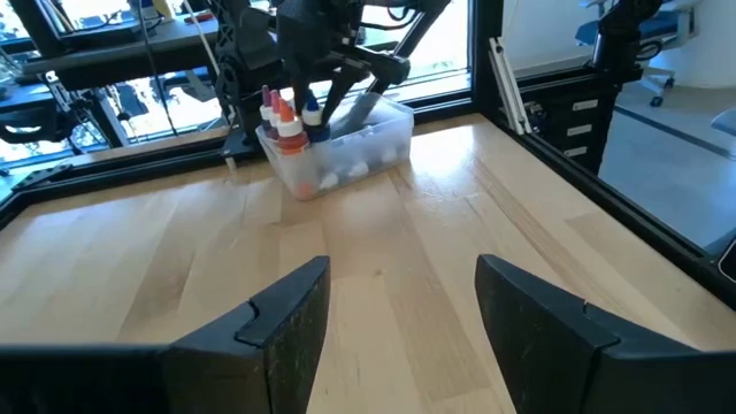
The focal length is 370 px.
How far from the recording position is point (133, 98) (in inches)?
66.92

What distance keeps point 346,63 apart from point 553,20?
132.88 inches

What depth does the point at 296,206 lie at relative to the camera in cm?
44.9

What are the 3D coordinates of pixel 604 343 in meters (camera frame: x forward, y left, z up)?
(0.060, -0.038, -0.022)

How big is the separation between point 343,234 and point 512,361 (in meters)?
0.308

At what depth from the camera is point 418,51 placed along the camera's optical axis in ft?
1.756

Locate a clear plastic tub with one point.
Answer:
(374, 145)

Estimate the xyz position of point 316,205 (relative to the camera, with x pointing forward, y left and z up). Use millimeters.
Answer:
(445, 65, 7)

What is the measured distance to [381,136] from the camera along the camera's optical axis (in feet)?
1.474

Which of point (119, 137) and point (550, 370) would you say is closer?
point (550, 370)

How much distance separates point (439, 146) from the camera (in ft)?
1.754

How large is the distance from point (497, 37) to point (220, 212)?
0.465m

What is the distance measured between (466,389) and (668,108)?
3183 mm

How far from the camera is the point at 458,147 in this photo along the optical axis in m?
0.525

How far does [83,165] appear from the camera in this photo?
0.590 metres

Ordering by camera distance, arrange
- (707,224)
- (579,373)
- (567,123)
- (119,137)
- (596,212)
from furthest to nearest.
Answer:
1. (119,137)
2. (707,224)
3. (567,123)
4. (596,212)
5. (579,373)

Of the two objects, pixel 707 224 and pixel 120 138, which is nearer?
pixel 707 224

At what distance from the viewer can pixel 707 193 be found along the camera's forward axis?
1.733 meters
